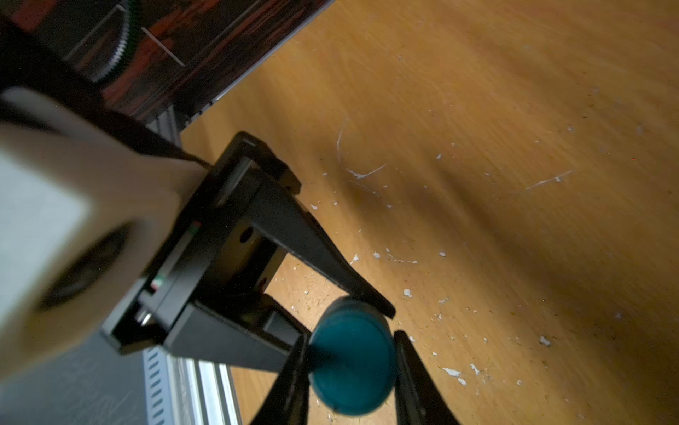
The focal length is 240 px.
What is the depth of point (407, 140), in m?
0.301
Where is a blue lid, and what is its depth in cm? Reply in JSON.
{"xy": [352, 375], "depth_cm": 8.1}
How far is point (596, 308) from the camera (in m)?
0.196
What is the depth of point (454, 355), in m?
0.220
